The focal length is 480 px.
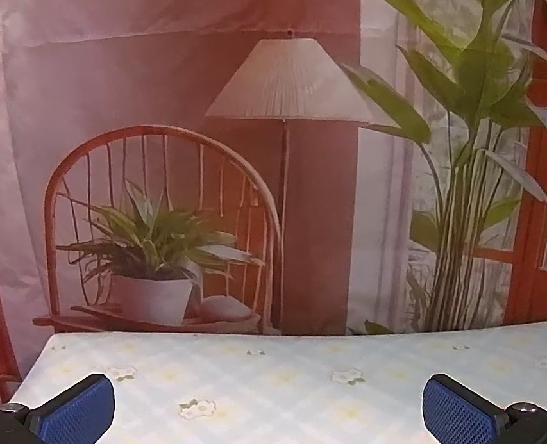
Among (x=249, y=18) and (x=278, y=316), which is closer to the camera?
(x=249, y=18)

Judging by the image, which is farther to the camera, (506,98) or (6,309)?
(6,309)

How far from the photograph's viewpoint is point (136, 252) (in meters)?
0.781

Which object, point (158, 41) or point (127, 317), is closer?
point (158, 41)

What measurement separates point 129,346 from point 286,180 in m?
0.351

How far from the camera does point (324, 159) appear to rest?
0.724 meters

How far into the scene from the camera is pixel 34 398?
0.554 metres

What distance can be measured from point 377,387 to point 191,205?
39.4 centimetres

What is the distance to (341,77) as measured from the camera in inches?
26.96

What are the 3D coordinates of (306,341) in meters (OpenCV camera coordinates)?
(0.051, 0.180, 0.709)

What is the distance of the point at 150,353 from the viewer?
2.214 ft

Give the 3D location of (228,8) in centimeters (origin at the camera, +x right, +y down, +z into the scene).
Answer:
(-6.5, -31.8, 66.0)

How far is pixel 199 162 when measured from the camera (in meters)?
0.733

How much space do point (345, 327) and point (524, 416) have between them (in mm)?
744

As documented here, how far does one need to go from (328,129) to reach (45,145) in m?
0.460

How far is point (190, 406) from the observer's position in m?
0.555

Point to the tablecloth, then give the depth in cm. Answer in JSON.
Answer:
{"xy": [340, 364], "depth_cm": 64.5}

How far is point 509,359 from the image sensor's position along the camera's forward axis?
63.7cm
